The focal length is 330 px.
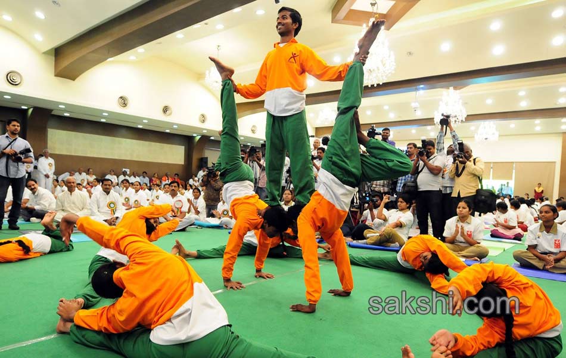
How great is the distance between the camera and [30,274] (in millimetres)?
2873

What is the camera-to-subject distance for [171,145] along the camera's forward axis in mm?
14609

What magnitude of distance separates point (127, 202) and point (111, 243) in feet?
21.3

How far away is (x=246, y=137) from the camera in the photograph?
580 inches

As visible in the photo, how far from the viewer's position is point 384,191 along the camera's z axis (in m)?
6.21

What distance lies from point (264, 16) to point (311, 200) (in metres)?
5.73

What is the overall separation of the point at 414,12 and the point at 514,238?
4.81m

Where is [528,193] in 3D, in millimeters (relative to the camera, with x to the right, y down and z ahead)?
(11401, 677, 15398)

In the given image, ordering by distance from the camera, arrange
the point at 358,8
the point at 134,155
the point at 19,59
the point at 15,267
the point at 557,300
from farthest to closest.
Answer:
the point at 134,155 > the point at 19,59 > the point at 358,8 > the point at 15,267 > the point at 557,300

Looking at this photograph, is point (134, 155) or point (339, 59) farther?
point (134, 155)

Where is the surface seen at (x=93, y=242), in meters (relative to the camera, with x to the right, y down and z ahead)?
(-2.57, 0.86, 4.51)

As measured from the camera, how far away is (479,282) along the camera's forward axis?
150 centimetres

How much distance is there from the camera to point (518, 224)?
24.8 ft

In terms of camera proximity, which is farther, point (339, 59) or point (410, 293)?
point (339, 59)

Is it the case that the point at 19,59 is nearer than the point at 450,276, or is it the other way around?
the point at 450,276

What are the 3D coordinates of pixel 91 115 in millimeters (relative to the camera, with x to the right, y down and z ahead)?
(-6321, -2094, 10953)

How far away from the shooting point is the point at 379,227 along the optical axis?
5289mm

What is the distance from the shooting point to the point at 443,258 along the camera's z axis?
253 centimetres

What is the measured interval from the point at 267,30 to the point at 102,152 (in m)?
8.37

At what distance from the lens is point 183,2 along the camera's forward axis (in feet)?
18.6

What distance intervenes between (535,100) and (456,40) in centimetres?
572

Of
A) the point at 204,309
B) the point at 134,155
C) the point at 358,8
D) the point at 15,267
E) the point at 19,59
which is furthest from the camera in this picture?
the point at 134,155

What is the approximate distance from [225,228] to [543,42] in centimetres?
736
